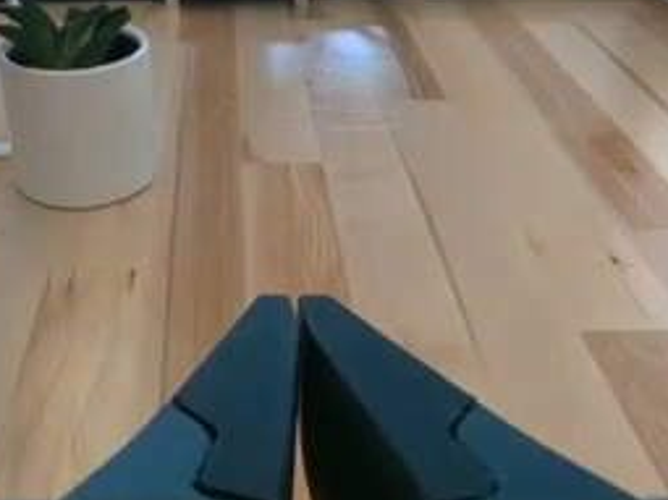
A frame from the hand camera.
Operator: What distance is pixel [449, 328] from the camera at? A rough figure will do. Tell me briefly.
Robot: About 364 mm.
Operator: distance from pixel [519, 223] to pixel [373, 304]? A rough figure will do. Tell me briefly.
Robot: 105 mm or so.
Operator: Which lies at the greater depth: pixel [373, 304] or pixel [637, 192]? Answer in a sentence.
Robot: It would be pixel [637, 192].
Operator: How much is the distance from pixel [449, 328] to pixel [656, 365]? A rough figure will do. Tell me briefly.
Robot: About 80 mm apart.
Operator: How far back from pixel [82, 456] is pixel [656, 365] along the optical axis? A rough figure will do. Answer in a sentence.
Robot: It's 64 mm farther away.
